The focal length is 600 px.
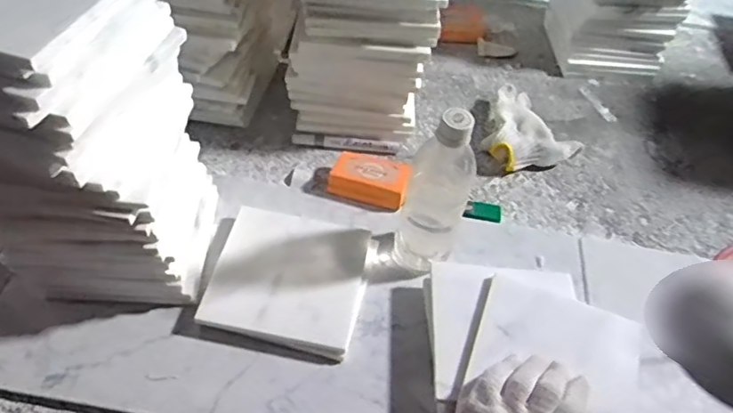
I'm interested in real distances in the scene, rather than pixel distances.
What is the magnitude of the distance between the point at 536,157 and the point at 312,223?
1.019ft

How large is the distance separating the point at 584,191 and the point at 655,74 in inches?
11.21

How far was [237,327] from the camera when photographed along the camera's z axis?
1.920ft

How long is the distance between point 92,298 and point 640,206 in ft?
2.131

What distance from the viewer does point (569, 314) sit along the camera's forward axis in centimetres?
60.2

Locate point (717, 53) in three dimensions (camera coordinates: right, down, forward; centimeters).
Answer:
(56.2, -24.5, 96.3)

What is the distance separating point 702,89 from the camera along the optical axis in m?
0.924

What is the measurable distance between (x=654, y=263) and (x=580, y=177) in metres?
0.152

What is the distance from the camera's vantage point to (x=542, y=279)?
0.622 metres

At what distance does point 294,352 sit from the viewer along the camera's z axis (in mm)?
595

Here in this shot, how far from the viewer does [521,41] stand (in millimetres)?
986

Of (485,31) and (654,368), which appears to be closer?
(654,368)

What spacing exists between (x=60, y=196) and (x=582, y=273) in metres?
0.529

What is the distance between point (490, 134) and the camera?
0.821m

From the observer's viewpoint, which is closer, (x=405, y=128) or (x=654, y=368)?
(x=654, y=368)

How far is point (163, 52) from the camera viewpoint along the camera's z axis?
0.506 m

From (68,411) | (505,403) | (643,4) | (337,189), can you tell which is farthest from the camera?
(643,4)

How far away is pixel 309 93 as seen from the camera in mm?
760

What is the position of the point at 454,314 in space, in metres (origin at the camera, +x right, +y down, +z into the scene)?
(0.085, 0.105, 0.586)

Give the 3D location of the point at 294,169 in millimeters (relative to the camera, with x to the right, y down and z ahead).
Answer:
(-93, -47, 772)

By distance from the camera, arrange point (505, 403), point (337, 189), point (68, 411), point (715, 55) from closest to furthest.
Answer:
point (505, 403) < point (68, 411) < point (337, 189) < point (715, 55)

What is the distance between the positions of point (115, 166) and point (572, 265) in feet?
1.609

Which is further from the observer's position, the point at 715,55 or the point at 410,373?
the point at 715,55
